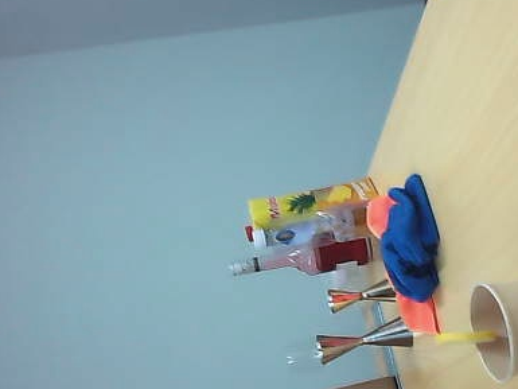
What is the length of the blue cloth @ (411,238) at its widest or tallest, whichever is longer? I need it in meters.
The estimate for the length of the blue cloth @ (411,238) is 0.172 m.
Measured side to side, is the blue cloth @ (411,238) larger than 0.041 m? Answer yes or no.
Yes.
Guess how far the blue cloth @ (411,238) is from the lens. I need it in meters.
Looking through the camera, the blue cloth @ (411,238) is about 0.810 m away.
